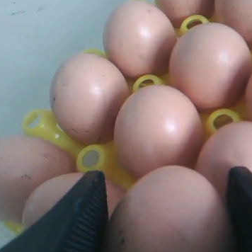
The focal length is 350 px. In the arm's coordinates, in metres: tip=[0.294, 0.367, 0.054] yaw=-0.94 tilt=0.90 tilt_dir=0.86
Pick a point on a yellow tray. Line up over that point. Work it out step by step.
Yellow tray: at (42, 122)
Where the gripper would land: (166, 195)
Gap right in the picture ≈ -0.078 m
Gap up in the picture ≈ 0.052 m
Picture right, in the arm's axes = (cos(yaw), sin(yaw)) = (cos(-0.94), sin(-0.94)) = (0.590, -0.808)
Picture up, in the arm's axes = (-sin(yaw), cos(yaw)) = (0.808, 0.590)
Move = gap right × picture right + gap up × picture up = -0.078 × (0.590, -0.808) + 0.052 × (0.808, 0.590) = (-0.004, 0.094) m
New position = tip + move = (0.294, 0.367) + (-0.004, 0.094) = (0.290, 0.461) m
Distance to move = √((-0.004)² + 0.094²) = 0.094 m
Lined up to begin with (within 0.02 m)? 0.094 ≥ 0.02, so no
